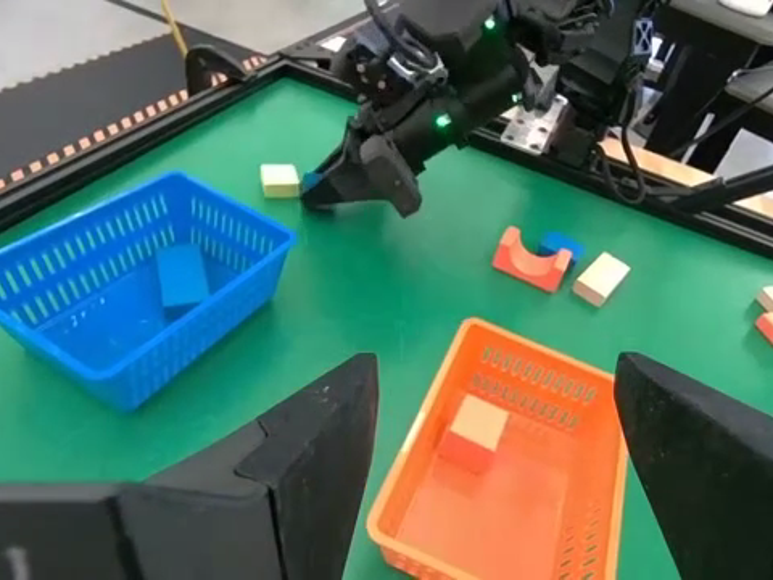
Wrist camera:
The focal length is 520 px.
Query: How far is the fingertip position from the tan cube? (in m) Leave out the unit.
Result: 0.38
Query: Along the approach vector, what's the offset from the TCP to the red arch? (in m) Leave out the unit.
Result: 0.35
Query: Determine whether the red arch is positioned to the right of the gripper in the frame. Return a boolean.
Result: true
